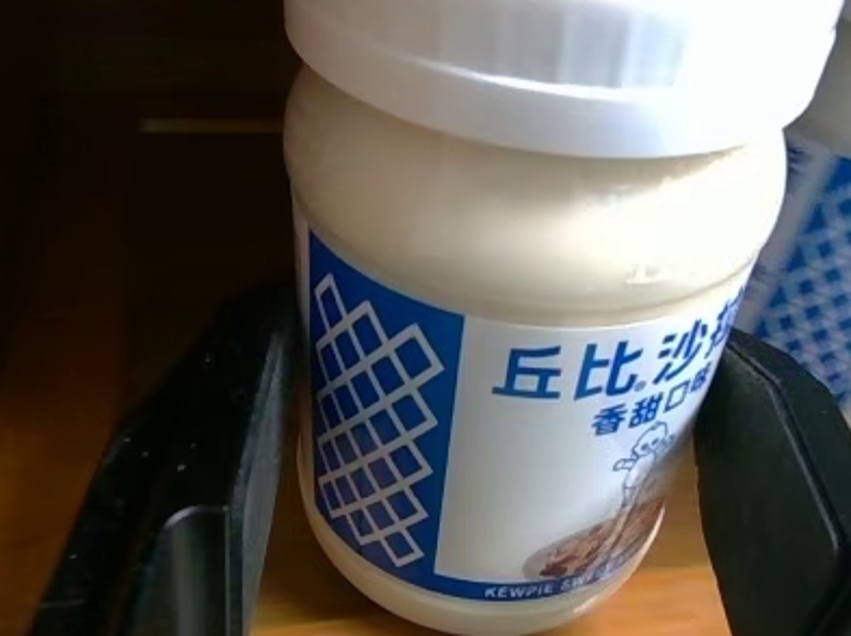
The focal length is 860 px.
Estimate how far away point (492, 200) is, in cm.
7.1
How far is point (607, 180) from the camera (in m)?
0.070
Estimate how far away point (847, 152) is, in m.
0.123
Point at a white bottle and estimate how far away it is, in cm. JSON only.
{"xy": [561, 40], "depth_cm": 6.2}
